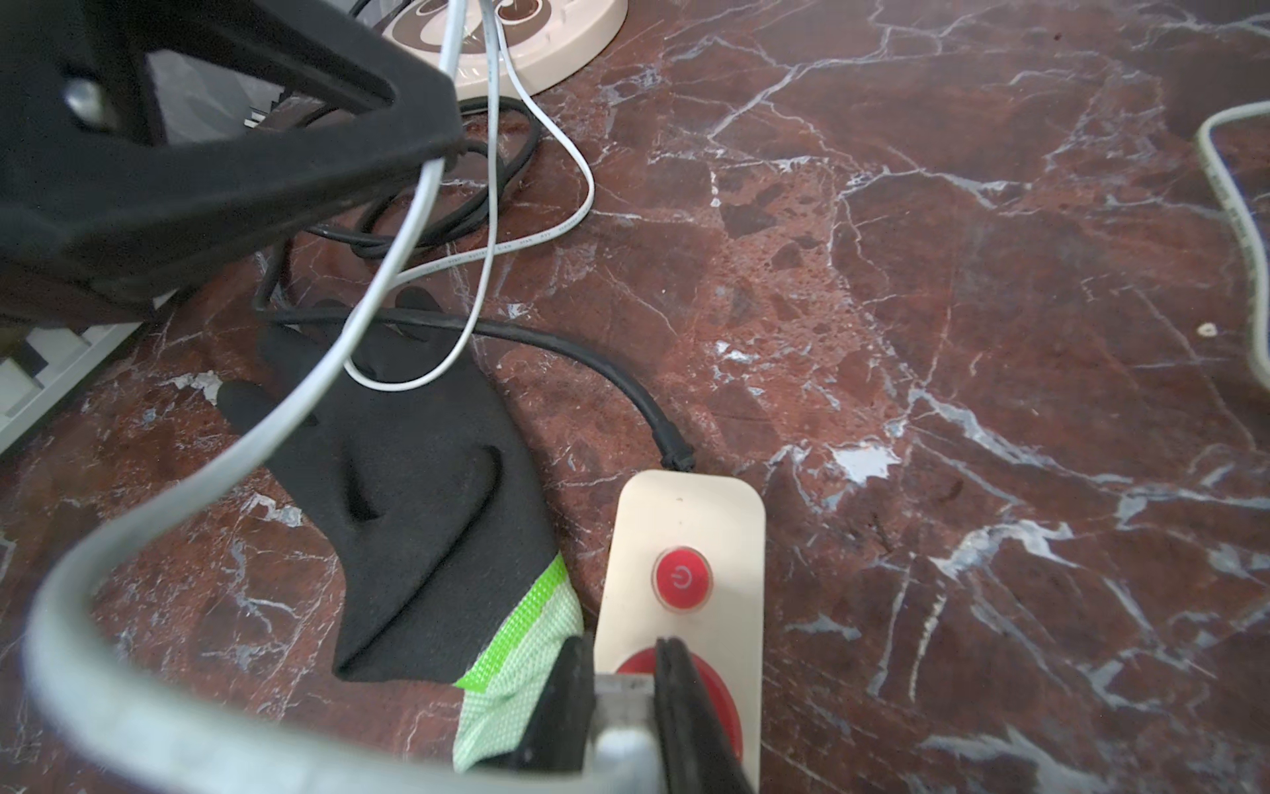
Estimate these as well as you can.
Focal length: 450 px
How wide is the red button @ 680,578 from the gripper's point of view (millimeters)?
17 mm, roughly.
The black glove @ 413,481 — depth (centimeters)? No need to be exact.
The depth is 19 cm.
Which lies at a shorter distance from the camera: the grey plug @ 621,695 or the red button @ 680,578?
Should be the grey plug.
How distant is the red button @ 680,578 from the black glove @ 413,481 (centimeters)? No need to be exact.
Around 12 cm.
